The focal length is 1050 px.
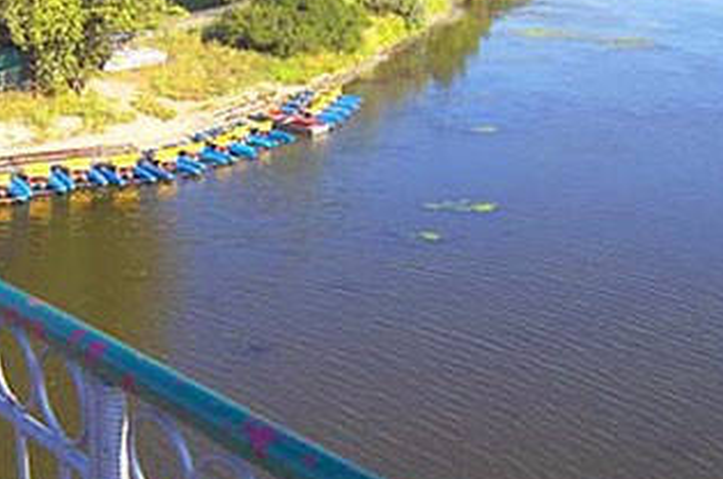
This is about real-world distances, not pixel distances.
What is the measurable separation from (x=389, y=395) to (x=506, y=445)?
1539mm

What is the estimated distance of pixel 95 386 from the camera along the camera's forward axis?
57.0 inches

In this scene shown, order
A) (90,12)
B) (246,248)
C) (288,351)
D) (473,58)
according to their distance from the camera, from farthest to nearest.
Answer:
(473,58) → (90,12) → (246,248) → (288,351)

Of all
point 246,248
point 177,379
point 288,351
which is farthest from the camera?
point 246,248

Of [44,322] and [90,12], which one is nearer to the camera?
[44,322]

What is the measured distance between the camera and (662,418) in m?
11.6

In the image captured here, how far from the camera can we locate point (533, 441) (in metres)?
11.0

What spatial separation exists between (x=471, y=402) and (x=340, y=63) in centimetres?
2058

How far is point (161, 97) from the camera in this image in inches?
980

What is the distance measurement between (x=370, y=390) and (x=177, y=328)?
2.94 meters

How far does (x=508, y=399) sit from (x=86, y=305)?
19.4 feet

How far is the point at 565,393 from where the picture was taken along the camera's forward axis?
12040mm

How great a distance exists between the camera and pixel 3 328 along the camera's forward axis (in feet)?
5.38

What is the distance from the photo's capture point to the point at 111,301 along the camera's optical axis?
14352 millimetres

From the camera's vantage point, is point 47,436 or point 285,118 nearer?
point 47,436

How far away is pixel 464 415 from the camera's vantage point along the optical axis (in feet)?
37.7

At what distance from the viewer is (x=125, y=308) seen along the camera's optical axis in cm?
1412

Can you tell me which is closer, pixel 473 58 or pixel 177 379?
pixel 177 379

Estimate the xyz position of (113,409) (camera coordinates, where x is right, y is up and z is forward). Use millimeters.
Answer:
(-347, -238, 1452)

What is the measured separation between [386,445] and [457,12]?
36.3 meters

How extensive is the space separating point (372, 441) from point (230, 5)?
25.8 m

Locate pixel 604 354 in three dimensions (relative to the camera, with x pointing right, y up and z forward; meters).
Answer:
(2.92, -1.38, 12.99)

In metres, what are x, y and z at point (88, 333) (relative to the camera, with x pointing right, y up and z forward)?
(-0.38, -0.13, 1.42)
